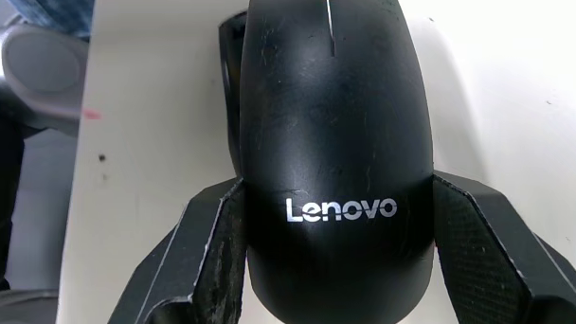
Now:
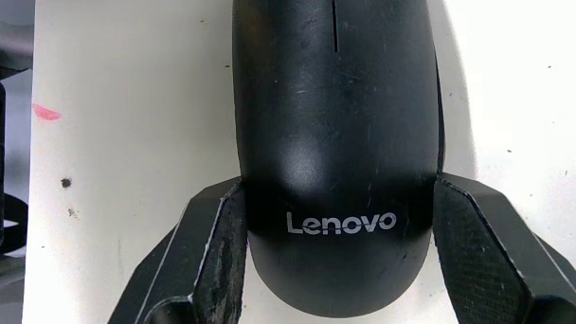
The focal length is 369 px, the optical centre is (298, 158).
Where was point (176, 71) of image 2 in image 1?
[184, 84]
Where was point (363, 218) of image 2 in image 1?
moved
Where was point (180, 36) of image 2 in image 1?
[187, 63]
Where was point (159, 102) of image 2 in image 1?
[172, 103]
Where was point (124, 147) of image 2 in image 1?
[147, 132]
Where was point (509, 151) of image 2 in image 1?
hidden
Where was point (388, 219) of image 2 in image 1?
moved
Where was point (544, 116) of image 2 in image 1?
hidden
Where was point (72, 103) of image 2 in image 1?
[111, 107]
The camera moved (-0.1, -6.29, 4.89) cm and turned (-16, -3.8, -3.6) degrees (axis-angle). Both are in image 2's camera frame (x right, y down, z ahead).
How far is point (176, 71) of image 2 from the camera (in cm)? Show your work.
Same point in image 1: (184, 84)
Lens distortion: small
Without the rotation = (184, 84) rotated by (16, 3.8, 3.6) degrees = (209, -37)
Parallax in y = -37 - 71 = -108 px
Pixels from centre = -37 - 158 = -195 px
Depth = (focal length * move down - pixels from centre * move ahead) / parallax = (369 * (-6.29) - (-195) * 4.89) / (-108) = (-2321.01 - (-953.55)) / (-108) = -1367.46 / (-108) = 12.7 cm
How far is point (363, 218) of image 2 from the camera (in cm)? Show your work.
Same point in image 1: it moved, so can't triangulate
Depth ≈ 8.4 cm
